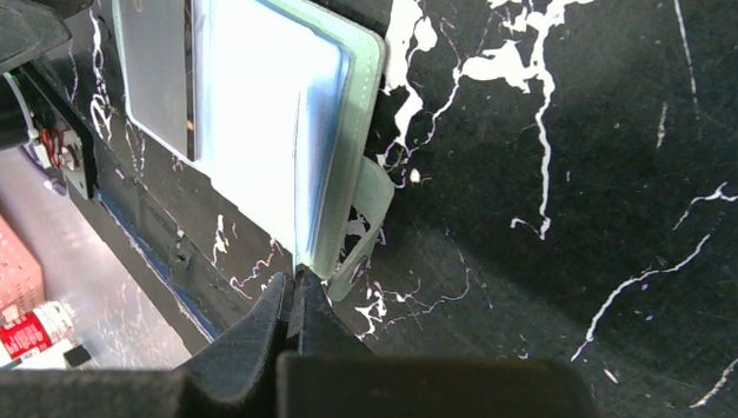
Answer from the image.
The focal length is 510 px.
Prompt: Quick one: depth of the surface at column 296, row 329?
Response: 0.096 m

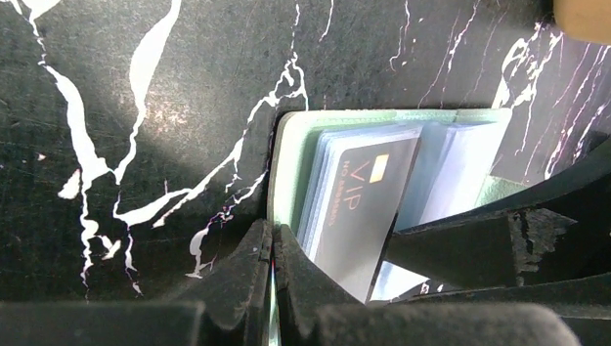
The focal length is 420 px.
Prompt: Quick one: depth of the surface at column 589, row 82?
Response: 0.318 m

